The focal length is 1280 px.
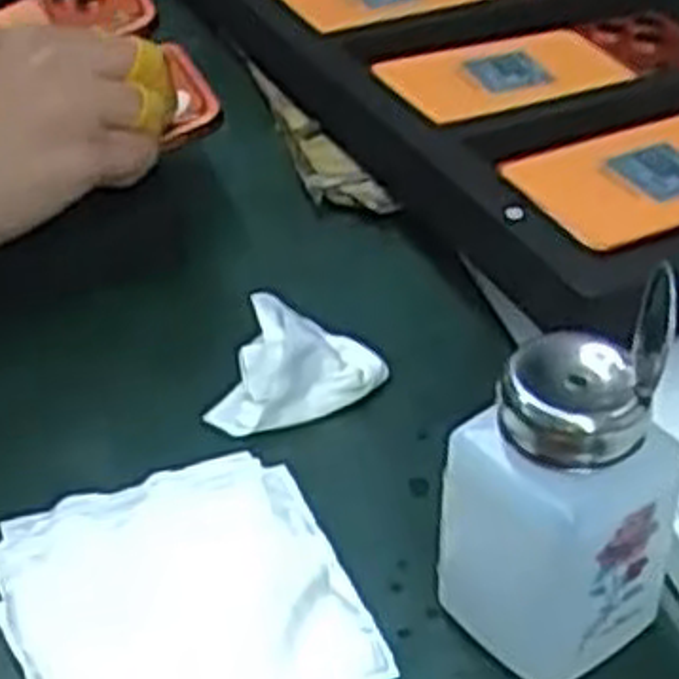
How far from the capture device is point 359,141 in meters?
0.61

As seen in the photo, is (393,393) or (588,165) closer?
(393,393)

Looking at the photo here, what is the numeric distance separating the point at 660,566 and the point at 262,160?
12.62 inches

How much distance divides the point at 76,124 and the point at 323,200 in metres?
0.15

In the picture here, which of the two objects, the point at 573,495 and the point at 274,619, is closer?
the point at 573,495

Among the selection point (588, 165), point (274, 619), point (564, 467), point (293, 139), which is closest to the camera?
point (564, 467)

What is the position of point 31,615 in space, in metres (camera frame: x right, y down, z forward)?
(-0.101, 0.091, 0.412)

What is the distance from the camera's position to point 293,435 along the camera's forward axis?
0.48 metres

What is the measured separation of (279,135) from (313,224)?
2.94 inches

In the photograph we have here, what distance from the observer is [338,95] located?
0.63m

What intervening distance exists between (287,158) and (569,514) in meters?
0.32

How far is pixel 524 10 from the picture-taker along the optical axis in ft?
2.20

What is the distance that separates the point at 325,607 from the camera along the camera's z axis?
0.41 metres

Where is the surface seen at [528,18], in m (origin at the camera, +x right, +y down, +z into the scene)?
(0.096, -0.164, 0.673)

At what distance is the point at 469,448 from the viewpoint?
371 mm

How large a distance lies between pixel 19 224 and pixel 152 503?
130mm

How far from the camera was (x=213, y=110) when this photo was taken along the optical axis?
0.57 m

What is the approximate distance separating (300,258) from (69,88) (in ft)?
0.46

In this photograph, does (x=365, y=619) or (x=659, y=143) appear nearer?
(x=365, y=619)

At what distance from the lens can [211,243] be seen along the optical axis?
58.9 centimetres

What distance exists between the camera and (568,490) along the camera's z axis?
1.155 feet

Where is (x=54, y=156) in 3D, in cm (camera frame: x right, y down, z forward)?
(-11.0, -7.1, 49.1)

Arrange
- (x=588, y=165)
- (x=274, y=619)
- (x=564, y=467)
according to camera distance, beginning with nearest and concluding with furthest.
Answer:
1. (x=564, y=467)
2. (x=274, y=619)
3. (x=588, y=165)
